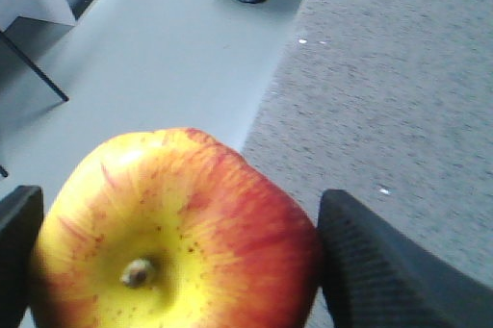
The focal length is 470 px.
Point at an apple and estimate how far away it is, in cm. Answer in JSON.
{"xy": [170, 247], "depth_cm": 10.3}
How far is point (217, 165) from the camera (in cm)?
10.7
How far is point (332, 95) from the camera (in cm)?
47.9
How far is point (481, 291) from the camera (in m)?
0.073
